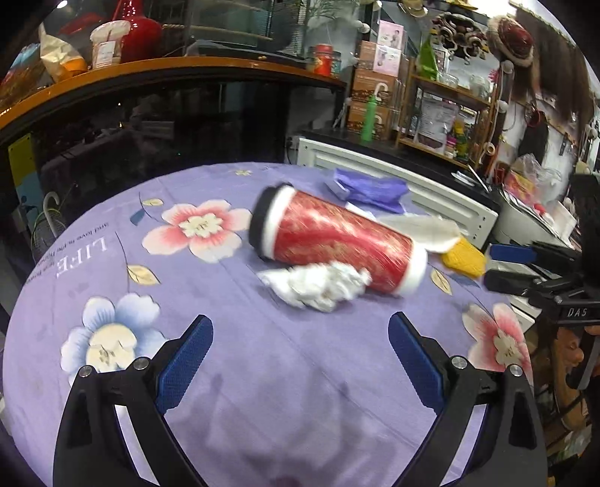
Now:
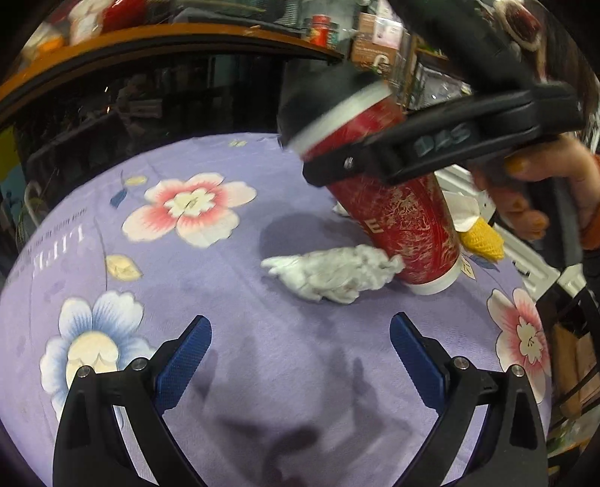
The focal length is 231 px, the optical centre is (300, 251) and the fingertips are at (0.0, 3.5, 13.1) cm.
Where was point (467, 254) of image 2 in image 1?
[446, 272]
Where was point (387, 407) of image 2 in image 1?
[376, 413]
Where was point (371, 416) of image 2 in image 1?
[361, 422]
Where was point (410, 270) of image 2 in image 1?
[377, 283]
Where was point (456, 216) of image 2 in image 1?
[435, 238]
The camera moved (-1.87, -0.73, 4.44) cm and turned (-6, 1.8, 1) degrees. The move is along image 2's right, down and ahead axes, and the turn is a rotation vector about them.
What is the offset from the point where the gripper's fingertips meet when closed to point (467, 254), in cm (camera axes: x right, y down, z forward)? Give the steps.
In image 1: (446, 272)
Lens distortion: too large to triangulate
Estimated depth ~ 25.1 cm
Right of the camera ~ 22.5 cm
Down from the camera ~ 0.4 cm
From the fingertips = (right, down, depth) - fingertips = (22.5, 0.4, 25.1) - (0.0, 3.5, 13.1) = (22.5, -3.1, 12.0) cm
If I closed now, would that point be between the fingertips? no
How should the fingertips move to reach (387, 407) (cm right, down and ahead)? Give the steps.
In image 1: (376, 413)
Lens distortion: too large to triangulate
Estimated depth ~ 12.1 cm
Right of the camera ~ 5.9 cm
Down from the camera ~ 10.5 cm
From the fingertips = (right, down, depth) - fingertips = (5.9, 10.5, 12.1) - (0.0, 3.5, 13.1) = (5.9, 7.0, -1.0) cm
If I closed now, would that point be between the fingertips? no
